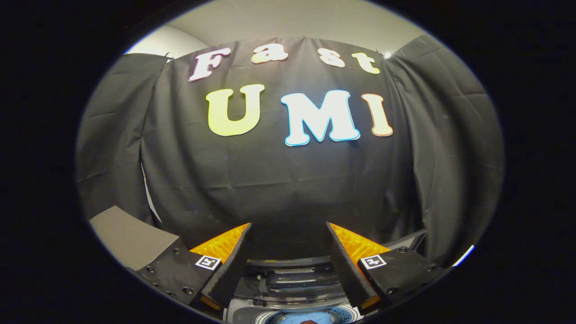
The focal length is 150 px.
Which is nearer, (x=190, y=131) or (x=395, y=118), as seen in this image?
(x=190, y=131)

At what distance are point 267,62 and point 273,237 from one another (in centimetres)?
113.3

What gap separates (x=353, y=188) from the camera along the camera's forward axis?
2.303 ft

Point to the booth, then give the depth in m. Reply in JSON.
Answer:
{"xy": [288, 189], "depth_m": 0.678}

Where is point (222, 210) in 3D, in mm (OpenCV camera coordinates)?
(-356, 246, 665)

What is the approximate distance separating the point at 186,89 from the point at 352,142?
1.020 metres

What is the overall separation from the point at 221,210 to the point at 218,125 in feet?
1.635

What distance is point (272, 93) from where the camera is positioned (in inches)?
25.71

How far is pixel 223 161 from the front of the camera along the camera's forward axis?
0.659 meters

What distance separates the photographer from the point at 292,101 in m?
0.645

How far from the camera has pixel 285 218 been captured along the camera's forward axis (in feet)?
2.254

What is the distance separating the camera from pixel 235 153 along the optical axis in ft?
2.175

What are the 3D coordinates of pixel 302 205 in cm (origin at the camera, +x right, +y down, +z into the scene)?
(4.7, 20.7, 68.7)

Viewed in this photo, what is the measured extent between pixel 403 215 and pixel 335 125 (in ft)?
2.444

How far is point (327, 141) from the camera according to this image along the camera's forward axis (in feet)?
2.197

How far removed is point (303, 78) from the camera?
640 mm

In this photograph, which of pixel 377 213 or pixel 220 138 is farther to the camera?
pixel 377 213

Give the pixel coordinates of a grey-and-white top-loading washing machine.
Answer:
[292,279]
